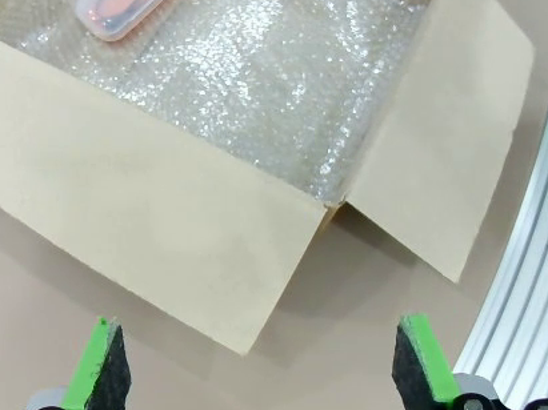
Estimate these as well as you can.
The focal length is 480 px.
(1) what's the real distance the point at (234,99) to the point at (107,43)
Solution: 0.139 m
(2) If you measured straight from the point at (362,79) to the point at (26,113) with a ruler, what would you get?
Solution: About 0.291 m apart.
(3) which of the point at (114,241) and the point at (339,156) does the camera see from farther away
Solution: The point at (339,156) is further away.
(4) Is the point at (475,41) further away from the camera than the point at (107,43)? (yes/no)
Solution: no
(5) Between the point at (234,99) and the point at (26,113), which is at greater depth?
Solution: The point at (234,99).
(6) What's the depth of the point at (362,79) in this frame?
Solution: It's roughly 0.428 m from the lens.
